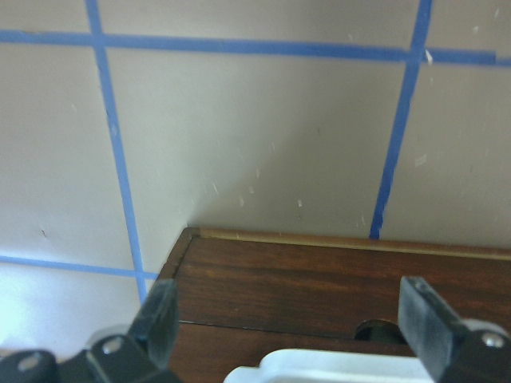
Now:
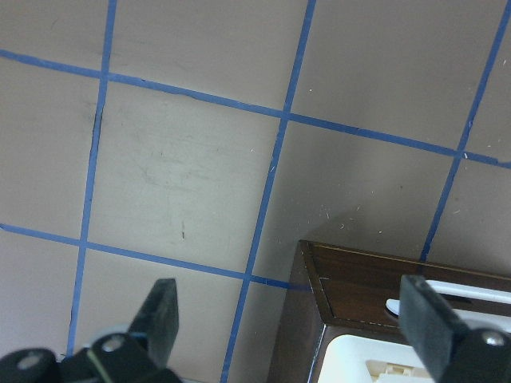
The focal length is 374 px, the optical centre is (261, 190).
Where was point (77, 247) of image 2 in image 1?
out of view
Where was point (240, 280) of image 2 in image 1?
[133, 279]
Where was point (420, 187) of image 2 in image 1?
[351, 127]
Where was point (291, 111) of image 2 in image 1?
[104, 30]
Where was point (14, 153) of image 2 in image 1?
out of view
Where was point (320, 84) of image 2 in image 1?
out of view
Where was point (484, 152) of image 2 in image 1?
[466, 43]
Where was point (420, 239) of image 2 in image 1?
[367, 207]
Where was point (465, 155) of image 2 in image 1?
[427, 56]
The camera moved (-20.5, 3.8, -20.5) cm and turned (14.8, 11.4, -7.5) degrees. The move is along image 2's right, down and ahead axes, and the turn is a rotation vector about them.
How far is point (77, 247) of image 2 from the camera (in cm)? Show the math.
Same point in image 1: out of view, so can't triangulate
Depth: about 53.1 cm
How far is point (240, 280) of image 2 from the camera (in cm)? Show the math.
Same point in image 1: (133, 279)
Lens distortion: small
With the camera's turn undone = (133, 279) rotated by (-14.8, -11.4, 7.5) degrees = (3, 379)
Disparity in x = 3 - 240 = -237 px
Pixels from centre = 3 - 261 = -258 px
Depth = (focal length * move right - pixels from centre * move ahead) / disparity = (374 * (-20.5) - (-258) * (-20.5)) / (-237) = (-7667 - 5289) / (-237) = -12956 / (-237) = 54.7 cm
